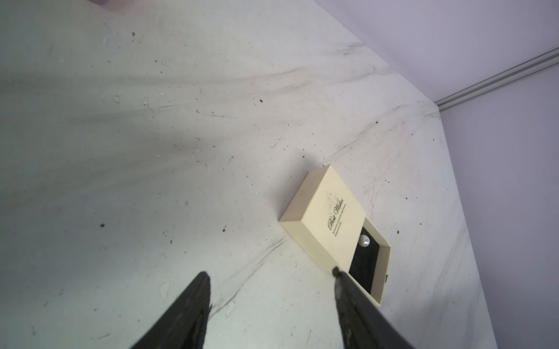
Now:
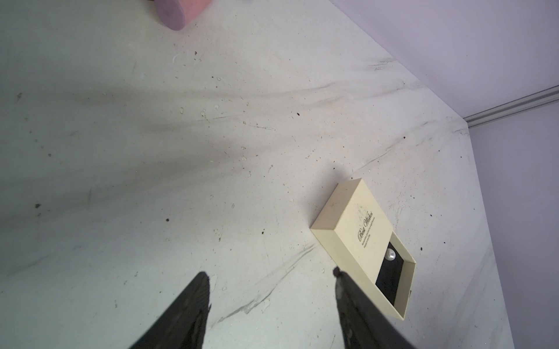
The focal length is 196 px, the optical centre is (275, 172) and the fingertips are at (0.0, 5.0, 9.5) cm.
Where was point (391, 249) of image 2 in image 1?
[365, 235]
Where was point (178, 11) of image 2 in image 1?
out of view
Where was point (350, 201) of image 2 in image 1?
[318, 188]
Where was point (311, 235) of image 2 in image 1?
[280, 228]
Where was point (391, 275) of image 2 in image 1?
[366, 262]
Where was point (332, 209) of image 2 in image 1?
[301, 199]
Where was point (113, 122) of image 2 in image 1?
[22, 115]
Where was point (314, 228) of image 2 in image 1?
[283, 221]
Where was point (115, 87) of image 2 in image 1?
[24, 72]
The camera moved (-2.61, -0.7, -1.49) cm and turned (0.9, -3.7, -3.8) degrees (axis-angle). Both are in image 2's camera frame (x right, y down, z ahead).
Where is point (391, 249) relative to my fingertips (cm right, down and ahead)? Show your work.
In image 1: (365, 235)
Lens distortion: small
With the camera's turn undone = (365, 235) rotated by (-0.9, 3.7, 3.8) degrees = (377, 247)
Disparity in x = 377 - 391 = -14 px
Pixels from centre = 377 - 275 = 102 px
Depth = (focal length · move right - pixels from centre · move ahead) / disparity = (196 · (-2.61) - 102 · (-1.49)) / (-14) = (-511.56 - (-151.98)) / (-14) = -359.58 / (-14) = 25.7 cm
Right of the camera ≈ 15.2 cm
Down from the camera ≈ 9.6 cm
Offset = (right, down, depth) - fingertips = (15.2, 9.6, 25.7) - (0.0, 5.0, 9.5) = (15.2, 4.6, 16.2) cm
If I closed now, would that point be between the fingertips? no
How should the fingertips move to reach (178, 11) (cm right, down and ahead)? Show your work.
In image 1: out of view, so can't triangulate
Depth ≈ 15.8 cm
Right of the camera ≈ -7.8 cm
Down from the camera ≈ -12.1 cm
Offset = (right, down, depth) - fingertips = (-7.8, -12.1, 15.8) - (0.0, 5.0, 9.5) = (-7.8, -17.1, 6.3) cm
If I closed now, would that point be between the fingertips? no
